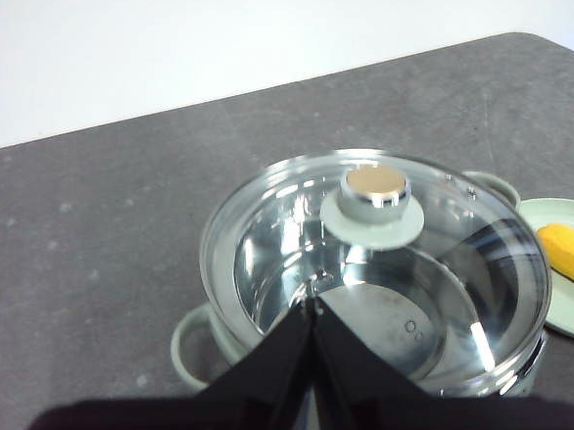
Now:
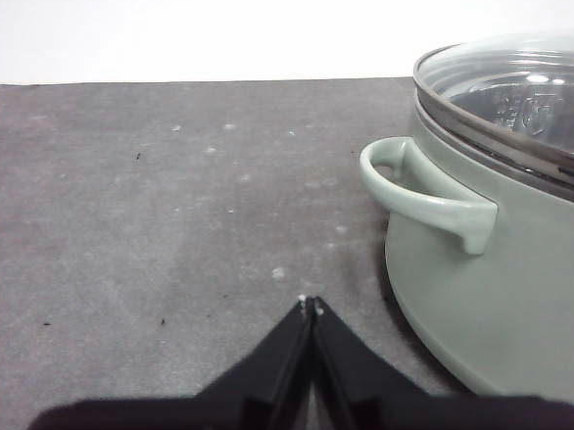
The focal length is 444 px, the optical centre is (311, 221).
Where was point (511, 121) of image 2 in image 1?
hidden
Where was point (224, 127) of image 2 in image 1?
[61, 209]
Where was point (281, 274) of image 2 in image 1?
[145, 381]
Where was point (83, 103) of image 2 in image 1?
out of view
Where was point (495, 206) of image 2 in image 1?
hidden
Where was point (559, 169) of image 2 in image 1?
hidden
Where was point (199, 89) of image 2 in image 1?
[22, 157]
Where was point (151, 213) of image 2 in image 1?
[12, 345]
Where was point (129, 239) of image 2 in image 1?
[0, 383]
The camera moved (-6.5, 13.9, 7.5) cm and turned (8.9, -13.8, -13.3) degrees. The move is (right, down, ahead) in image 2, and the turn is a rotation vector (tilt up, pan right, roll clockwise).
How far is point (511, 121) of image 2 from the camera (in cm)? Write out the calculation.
Match in image 1: hidden, so can't triangulate
Depth by eye ≈ 31.4 cm
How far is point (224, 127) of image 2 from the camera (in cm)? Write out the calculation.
Match in image 1: (61, 209)
Lens distortion: small
Without the rotation = (61, 209) rotated by (-8.9, 13.8, 13.3) degrees = (187, 236)
Parallax in y = 236 - 127 = 109 px
Pixels from centre = 236 - 221 = 15 px
Depth = (focal length * move down - pixels from centre * move ahead) / parallax = (444 * 13.9 - 15 * 7.5) / 109 = (6171.6 - 112.5) / 109 = 6059.1 / 109 = 55.6 cm
